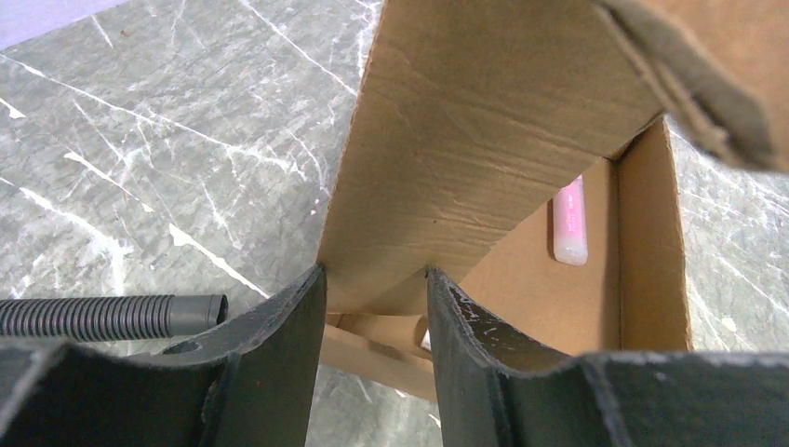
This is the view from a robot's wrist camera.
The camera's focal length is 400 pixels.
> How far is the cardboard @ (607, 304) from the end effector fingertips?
8.0 inches
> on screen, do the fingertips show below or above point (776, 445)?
above
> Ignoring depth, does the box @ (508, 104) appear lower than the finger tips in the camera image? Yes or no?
no
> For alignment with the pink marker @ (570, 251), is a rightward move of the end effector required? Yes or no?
yes
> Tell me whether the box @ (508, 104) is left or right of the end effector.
right
